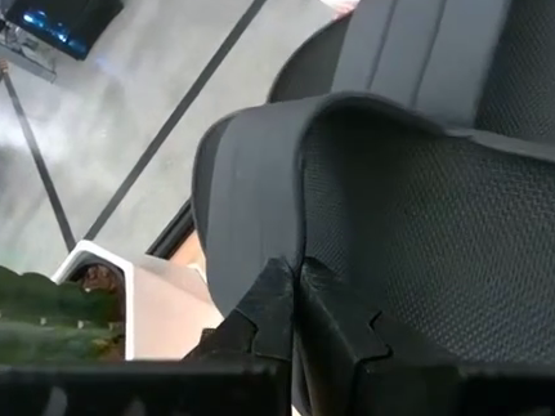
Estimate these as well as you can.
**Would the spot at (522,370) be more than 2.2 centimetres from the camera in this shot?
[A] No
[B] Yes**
B

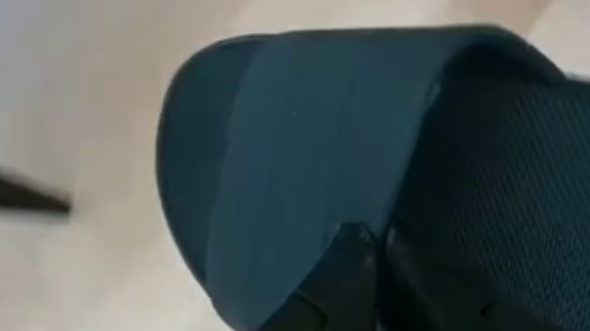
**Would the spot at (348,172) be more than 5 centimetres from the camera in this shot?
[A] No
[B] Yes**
B

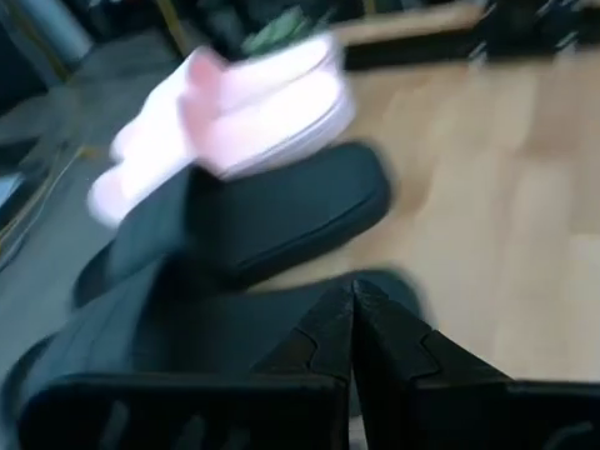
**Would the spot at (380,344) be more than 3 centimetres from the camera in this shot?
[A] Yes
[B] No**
A

